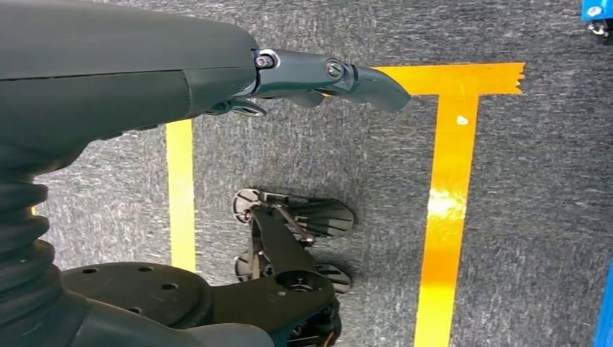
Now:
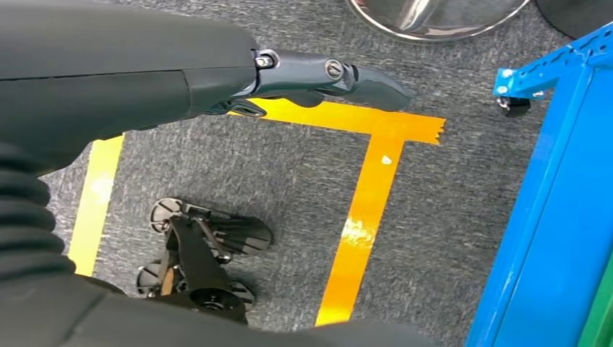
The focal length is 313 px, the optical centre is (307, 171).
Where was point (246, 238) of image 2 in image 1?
[329, 220]
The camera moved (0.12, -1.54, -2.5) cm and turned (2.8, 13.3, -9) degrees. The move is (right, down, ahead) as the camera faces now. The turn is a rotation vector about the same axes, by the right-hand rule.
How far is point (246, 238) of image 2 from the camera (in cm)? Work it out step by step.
In image 1: (329, 220)
Lens distortion: small
Without the rotation = (329, 220) rotated by (-2.8, -13.3, 9) degrees = (247, 234)
Shift in y = 234 − 238 = -4 px, too small to triangulate
Depth by eye ≈ 59.4 cm
